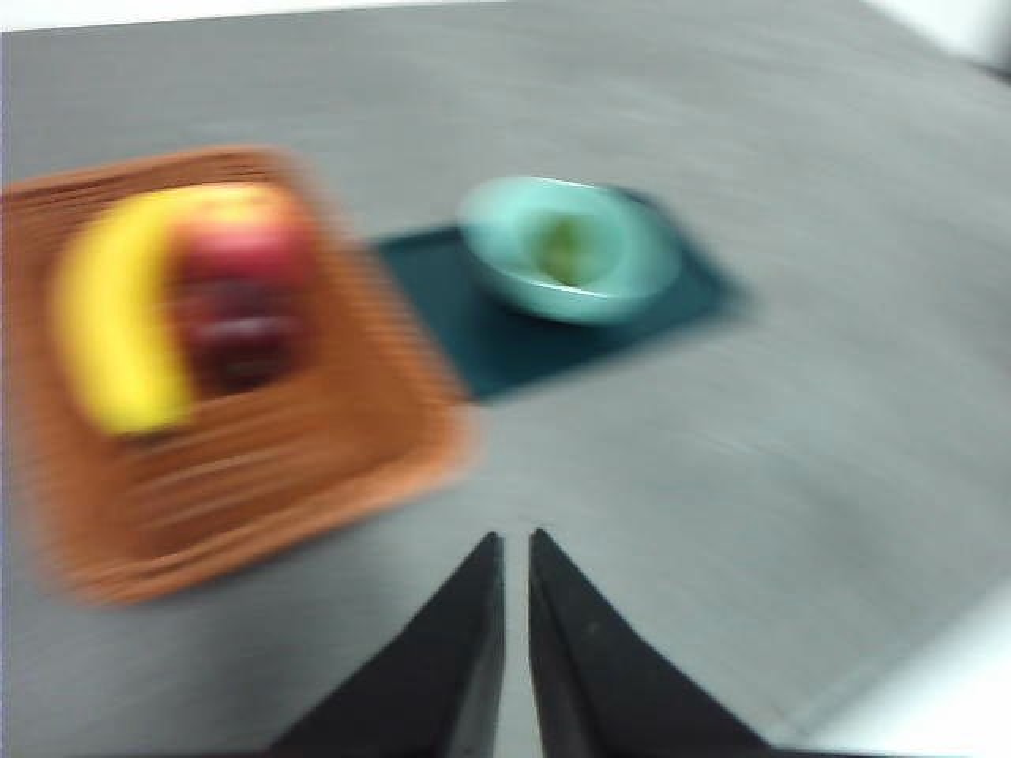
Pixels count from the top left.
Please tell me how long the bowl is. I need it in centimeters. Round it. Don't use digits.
Seventeen centimetres.
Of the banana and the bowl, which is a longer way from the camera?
The bowl.
